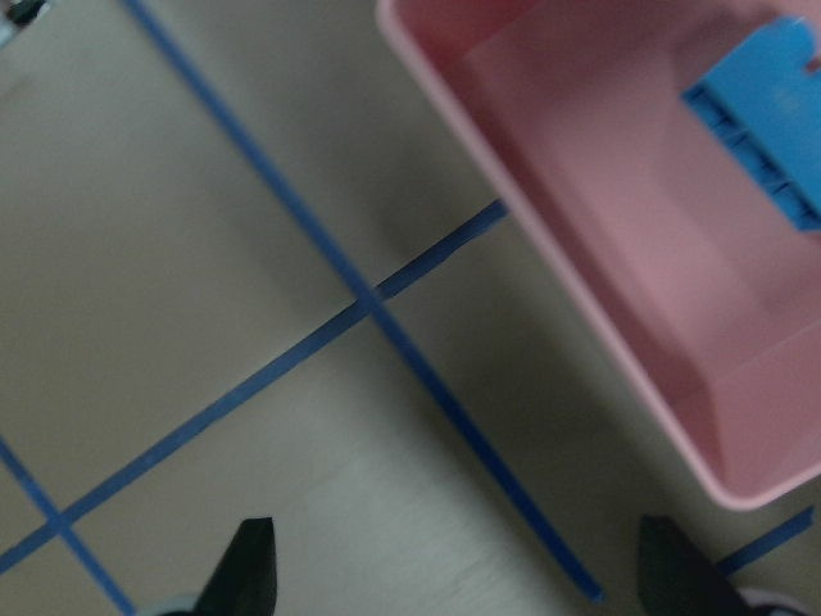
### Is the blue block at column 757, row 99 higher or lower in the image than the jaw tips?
In the image, the blue block at column 757, row 99 appears higher than the jaw tips.

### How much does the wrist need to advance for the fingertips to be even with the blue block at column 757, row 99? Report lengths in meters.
Roughly 0.134 meters.

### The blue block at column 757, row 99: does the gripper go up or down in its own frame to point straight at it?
Move the gripper up.

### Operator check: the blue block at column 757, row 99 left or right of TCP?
Right, judging by the image.

